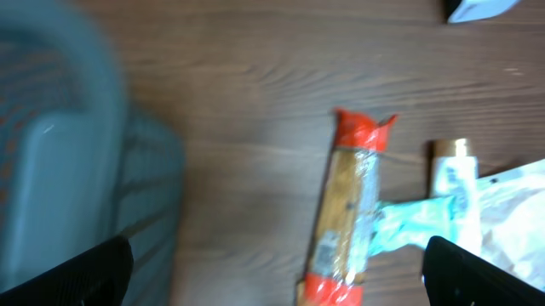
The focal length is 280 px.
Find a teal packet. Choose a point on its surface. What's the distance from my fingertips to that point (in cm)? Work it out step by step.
Where the fingertips would meet: pixel (270, 251), depth ≈ 9.5 cm
Teal packet: pixel (410, 221), depth ≈ 38.6 cm
Ahead = object depth − fingertip depth = 38.6 − 9.5 = 29.1 cm
Right of the fingertips ≈ 19.2 cm
Down from the fingertips ≈ 6.1 cm
Distance = √(ahead² + right² + down²) = √(29.1² + 19.2² + 6.1²) = 35.4 cm
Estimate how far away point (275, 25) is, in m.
0.43
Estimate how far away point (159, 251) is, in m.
0.41
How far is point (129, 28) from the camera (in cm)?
43.3
